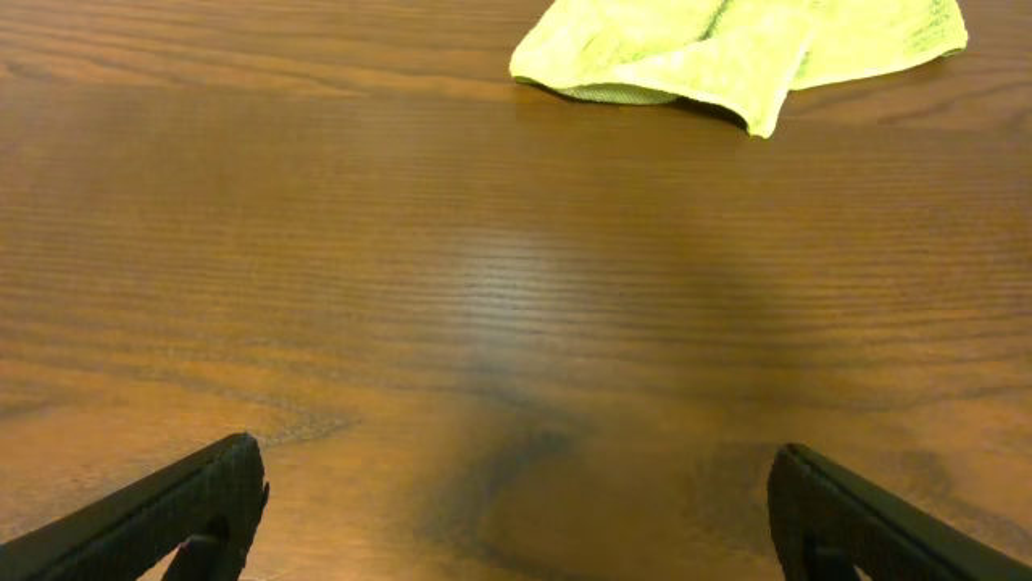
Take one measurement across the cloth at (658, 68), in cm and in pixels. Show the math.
Actual size: about 23.3 cm
Edges: (510, 68), (905, 68)
Size in pixels = 905 - 510 = 395 px
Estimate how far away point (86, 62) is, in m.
0.295
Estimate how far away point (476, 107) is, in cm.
28.2
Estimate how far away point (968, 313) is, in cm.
22.3
